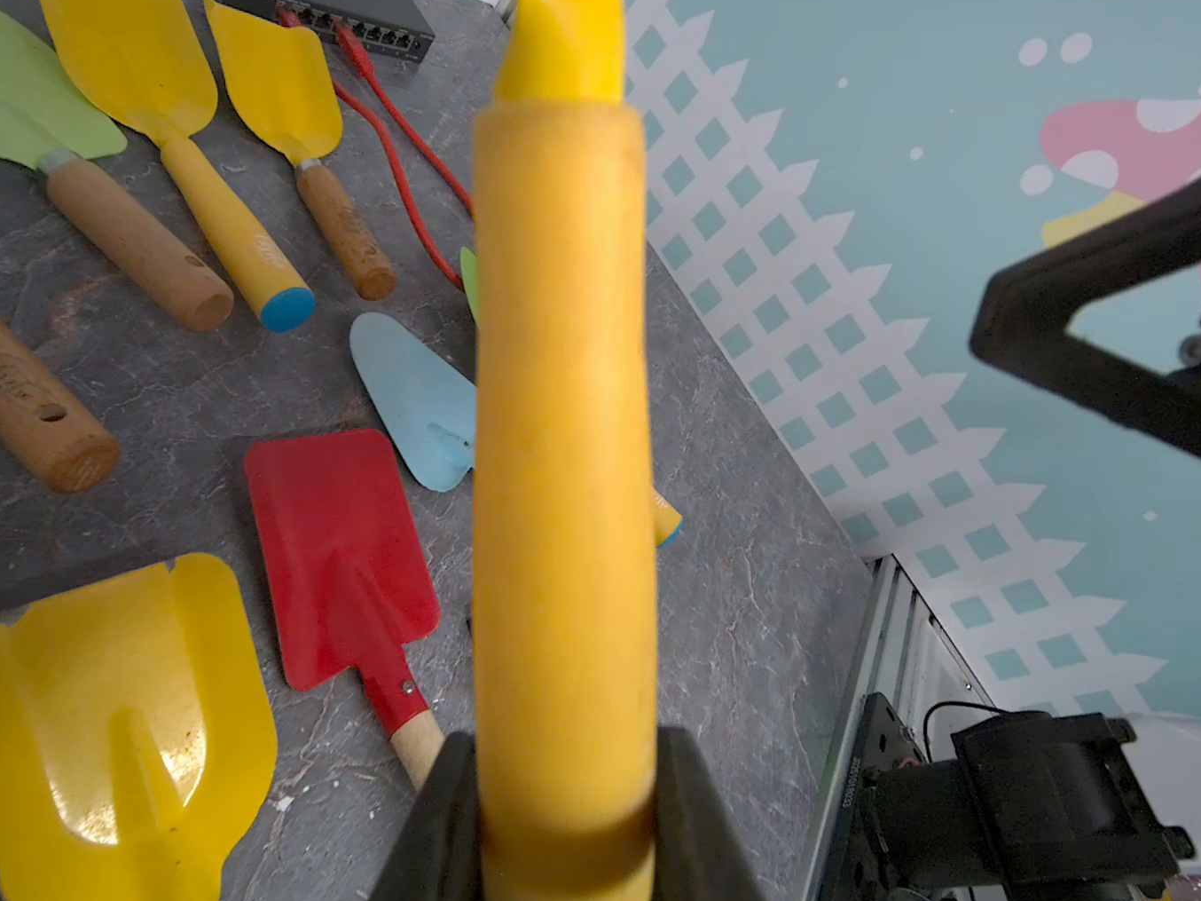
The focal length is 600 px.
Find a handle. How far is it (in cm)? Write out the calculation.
Location: (561, 470)
Endpoints: (474, 540), (650, 540)
Apparent span = 650 - 474 = 176 px
Actual span ≈ 2.1 cm
Depth = focal length * actual span / apparent span = 600 * 2.1 / 176 = 7.2 cm
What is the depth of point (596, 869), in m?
0.072
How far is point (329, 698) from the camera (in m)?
0.223
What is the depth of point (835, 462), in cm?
66.6
